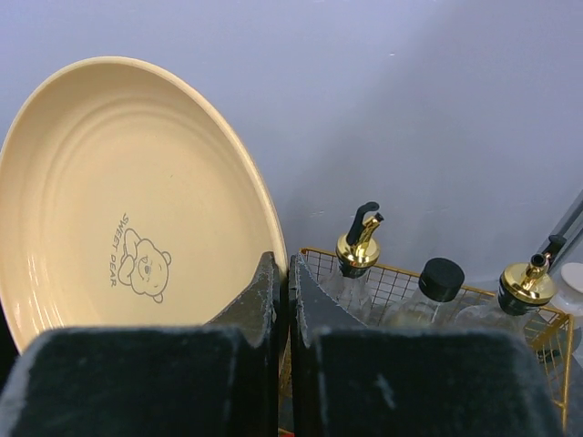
Give me the depth of pixel (190, 258). 17.1 cm from the camera.
Is pixel (536, 341) more in the foreground than pixel (114, 320)? No.
How much farther from the camera is pixel (165, 59) than pixel (90, 84)? 16.8 cm farther.
Give me the range from the camera to pixel (267, 213). It's 12.6 cm away.
what depth is pixel (485, 187) at The depth is 50.1 cm.
Can you measure pixel (536, 341) to pixel (267, 213)? About 35.7 cm.
